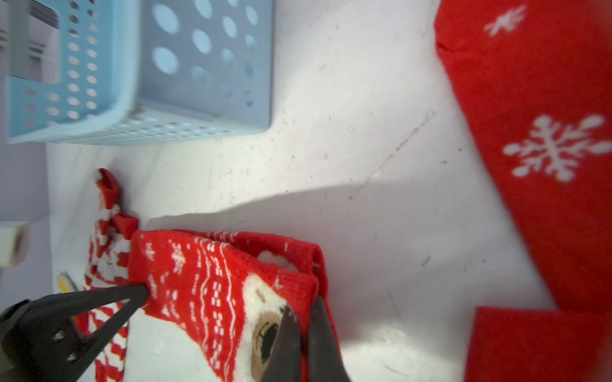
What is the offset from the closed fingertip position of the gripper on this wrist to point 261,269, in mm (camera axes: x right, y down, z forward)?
(-19, -15, 5)

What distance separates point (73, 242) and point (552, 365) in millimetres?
614

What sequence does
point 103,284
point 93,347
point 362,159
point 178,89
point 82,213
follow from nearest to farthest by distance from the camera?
point 178,89 → point 362,159 → point 93,347 → point 103,284 → point 82,213

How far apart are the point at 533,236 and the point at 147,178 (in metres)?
0.309

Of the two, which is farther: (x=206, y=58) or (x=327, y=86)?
(x=327, y=86)

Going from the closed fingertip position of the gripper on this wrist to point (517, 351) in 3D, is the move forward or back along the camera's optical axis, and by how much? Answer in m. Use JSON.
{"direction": "back", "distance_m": 0.018}

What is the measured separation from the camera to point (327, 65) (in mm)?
123

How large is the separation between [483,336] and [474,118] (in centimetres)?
8.0

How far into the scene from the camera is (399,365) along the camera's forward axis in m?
0.105

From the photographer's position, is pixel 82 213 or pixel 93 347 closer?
pixel 93 347

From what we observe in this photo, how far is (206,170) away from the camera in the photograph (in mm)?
184

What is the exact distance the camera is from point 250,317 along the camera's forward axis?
0.109m

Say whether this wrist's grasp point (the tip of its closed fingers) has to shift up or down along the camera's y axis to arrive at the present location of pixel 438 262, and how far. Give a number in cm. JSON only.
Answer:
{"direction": "up", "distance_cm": 1.9}

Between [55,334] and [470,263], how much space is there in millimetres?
311

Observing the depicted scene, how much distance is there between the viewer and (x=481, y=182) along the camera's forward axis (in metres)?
0.089

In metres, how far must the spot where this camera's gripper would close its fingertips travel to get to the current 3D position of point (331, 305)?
0.036

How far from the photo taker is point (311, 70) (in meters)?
0.129

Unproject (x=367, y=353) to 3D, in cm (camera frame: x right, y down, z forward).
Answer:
(3.5, 8.2, 11.4)

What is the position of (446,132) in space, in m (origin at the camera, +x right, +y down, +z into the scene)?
(0.064, -0.023, 0.095)

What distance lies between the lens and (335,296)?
0.123 meters

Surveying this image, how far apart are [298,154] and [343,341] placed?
4.10 inches

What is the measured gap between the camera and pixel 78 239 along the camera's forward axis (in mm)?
385

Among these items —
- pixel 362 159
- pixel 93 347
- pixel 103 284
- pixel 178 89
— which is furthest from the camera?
pixel 103 284

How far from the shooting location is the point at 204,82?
99 mm

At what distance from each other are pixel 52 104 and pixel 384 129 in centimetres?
34.9

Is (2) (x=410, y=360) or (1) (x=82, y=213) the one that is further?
(1) (x=82, y=213)

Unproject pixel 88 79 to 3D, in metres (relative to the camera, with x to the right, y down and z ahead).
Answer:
(-0.259, -0.122, 0.260)
